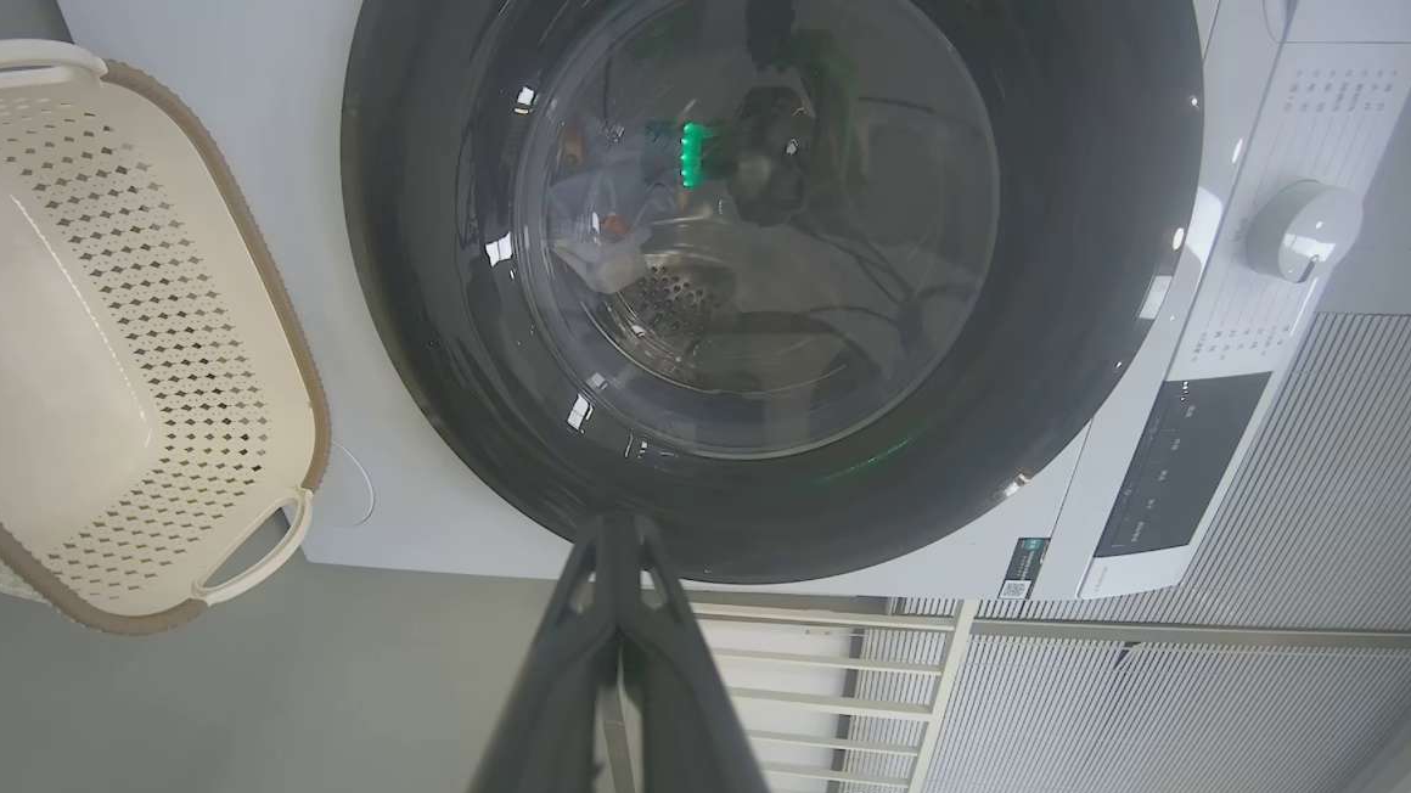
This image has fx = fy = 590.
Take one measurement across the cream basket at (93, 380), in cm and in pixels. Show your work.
Physical span ≈ 28.9 cm
Endpoints: (93, 56), (93, 625)
Span in pixels = 625 - 56 = 569 px
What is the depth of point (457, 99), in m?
0.318
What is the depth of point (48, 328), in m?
0.379
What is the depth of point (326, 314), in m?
0.432
